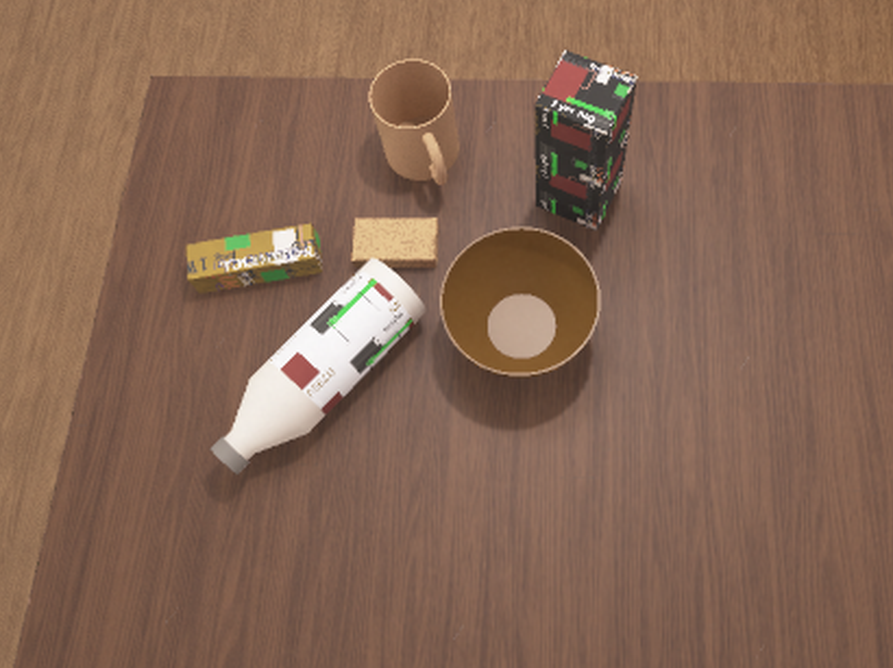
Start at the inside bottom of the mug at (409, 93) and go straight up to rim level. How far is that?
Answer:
8.7cm
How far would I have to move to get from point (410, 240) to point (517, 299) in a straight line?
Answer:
10.7cm
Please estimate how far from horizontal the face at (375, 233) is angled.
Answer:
0°
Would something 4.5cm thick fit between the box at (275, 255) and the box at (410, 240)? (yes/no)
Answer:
no
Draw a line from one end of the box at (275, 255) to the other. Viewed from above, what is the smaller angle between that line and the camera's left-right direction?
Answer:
8°
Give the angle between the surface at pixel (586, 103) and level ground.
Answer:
0°
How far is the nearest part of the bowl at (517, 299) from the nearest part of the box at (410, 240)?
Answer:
4.4cm
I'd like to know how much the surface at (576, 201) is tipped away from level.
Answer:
90°
